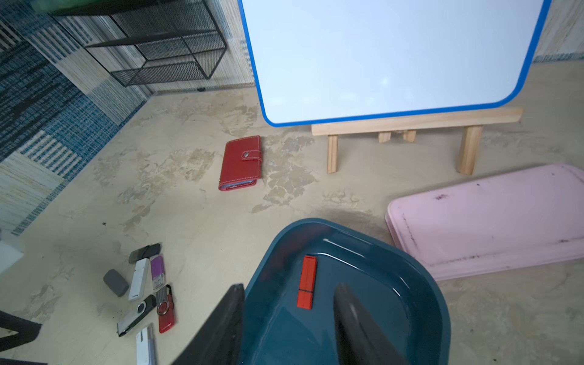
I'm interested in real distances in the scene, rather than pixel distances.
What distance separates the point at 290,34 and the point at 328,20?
0.047 metres

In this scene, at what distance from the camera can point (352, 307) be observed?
7.7 centimetres

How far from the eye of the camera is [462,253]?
0.208m

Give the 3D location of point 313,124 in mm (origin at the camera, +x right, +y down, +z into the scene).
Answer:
(35, -73, 285)

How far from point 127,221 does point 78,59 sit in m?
0.528

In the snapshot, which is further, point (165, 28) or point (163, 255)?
point (165, 28)

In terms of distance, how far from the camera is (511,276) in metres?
0.212

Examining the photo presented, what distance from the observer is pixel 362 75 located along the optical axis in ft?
0.820

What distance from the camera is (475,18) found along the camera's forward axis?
19.8 cm

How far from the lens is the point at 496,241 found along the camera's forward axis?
0.676 feet

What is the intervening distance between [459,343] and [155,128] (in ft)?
2.447

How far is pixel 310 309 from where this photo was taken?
237 millimetres

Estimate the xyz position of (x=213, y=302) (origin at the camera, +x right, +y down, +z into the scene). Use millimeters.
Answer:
(-102, 154, 278)

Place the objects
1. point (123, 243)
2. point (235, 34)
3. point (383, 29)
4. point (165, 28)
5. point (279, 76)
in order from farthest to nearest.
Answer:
point (165, 28), point (235, 34), point (123, 243), point (279, 76), point (383, 29)

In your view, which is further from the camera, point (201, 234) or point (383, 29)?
point (201, 234)

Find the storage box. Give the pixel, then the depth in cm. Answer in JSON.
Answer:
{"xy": [411, 285], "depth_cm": 20.0}

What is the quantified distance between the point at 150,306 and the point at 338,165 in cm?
34.3

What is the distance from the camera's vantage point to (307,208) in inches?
12.56
